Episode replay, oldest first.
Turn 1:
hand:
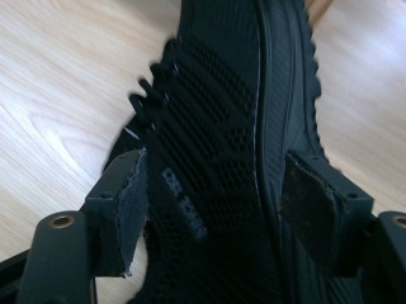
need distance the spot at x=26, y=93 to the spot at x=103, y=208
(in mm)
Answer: 166 millimetres.
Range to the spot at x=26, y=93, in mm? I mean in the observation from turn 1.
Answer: 187 millimetres.
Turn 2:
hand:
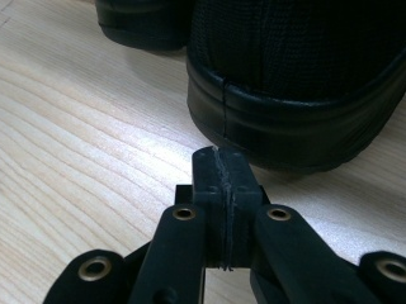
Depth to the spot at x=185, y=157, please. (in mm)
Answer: 148 millimetres.
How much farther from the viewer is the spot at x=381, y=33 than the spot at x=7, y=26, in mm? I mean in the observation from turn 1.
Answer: 150 millimetres.
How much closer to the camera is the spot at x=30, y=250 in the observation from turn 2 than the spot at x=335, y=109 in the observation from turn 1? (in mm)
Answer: 125 millimetres.
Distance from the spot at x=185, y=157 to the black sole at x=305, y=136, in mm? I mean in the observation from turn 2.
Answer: 67 millimetres.
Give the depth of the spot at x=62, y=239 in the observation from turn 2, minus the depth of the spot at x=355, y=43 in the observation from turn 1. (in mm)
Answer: -185 millimetres.
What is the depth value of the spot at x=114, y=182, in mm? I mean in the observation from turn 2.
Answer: 151 millimetres.
